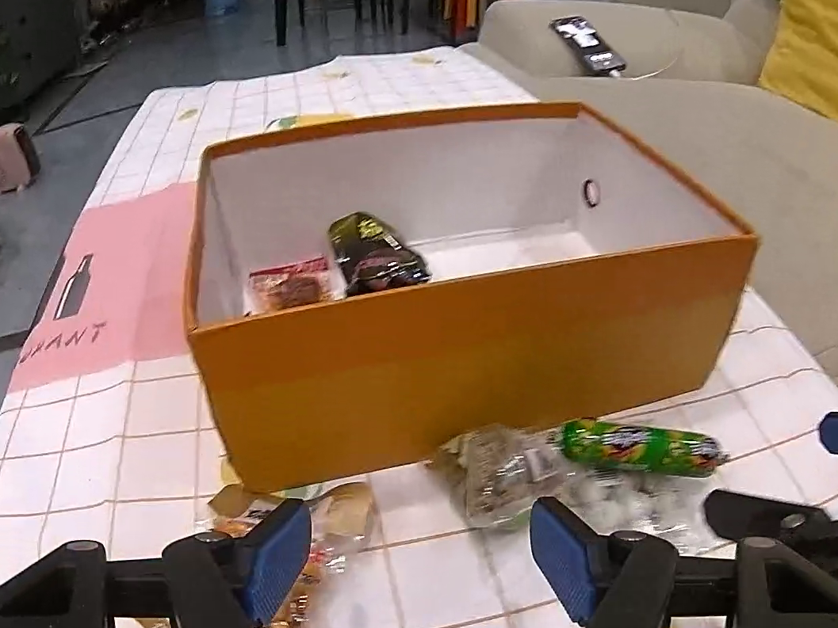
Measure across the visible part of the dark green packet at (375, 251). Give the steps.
Physical span ≈ 5.0 cm
Endpoints: (337, 264), (402, 243)
Span in the image = sqrt((402 - 337)^2 + (264 - 243)^2) = 68 px
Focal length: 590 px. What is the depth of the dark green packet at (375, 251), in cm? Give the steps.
Distance = focal length * physical span / span in the image = 590 * 5.0 / 68 = 43.4 cm
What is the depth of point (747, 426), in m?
0.33
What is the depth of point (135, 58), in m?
3.01
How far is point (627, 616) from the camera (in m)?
0.07
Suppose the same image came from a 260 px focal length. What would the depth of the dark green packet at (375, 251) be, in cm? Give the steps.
Distance = focal length * physical span / span in the image = 260 * 5.0 / 68 = 19.1 cm
